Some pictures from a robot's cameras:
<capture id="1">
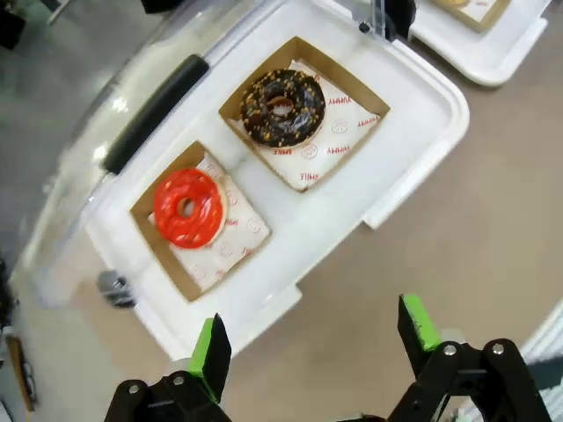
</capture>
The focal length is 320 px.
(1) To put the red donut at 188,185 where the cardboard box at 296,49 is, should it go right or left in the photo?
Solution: right
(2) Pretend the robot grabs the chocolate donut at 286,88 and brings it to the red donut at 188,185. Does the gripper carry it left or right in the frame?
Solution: left
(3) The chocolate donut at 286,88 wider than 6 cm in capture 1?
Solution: yes
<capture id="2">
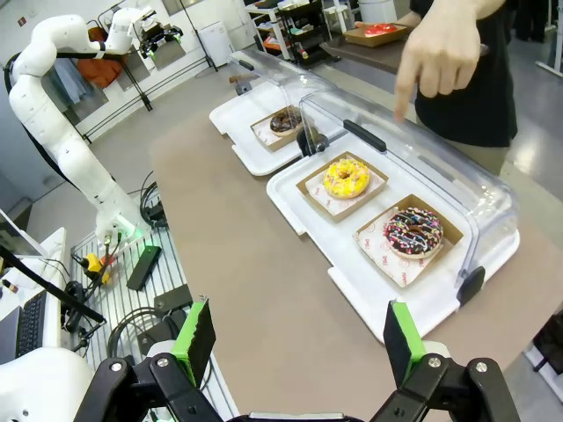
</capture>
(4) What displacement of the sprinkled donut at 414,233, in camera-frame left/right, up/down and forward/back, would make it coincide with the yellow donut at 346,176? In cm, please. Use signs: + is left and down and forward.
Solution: +8.1, -11.0, +15.2
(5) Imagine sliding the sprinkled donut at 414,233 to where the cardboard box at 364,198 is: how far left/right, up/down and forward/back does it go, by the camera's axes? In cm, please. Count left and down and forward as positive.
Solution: +5.6, -6.3, +10.7
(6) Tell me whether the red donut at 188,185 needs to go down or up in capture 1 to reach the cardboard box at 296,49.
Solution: up
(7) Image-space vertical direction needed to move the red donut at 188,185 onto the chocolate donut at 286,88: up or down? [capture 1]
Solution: up
